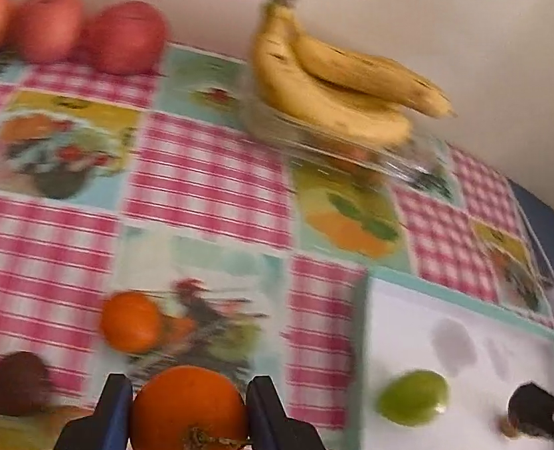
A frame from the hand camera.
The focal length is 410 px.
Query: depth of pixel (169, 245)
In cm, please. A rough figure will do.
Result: 26cm
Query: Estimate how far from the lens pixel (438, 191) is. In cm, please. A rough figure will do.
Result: 45cm
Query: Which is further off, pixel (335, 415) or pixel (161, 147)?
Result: pixel (161, 147)
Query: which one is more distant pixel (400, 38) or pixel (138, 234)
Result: pixel (400, 38)
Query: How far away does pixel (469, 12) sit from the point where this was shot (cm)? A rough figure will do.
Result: 39cm
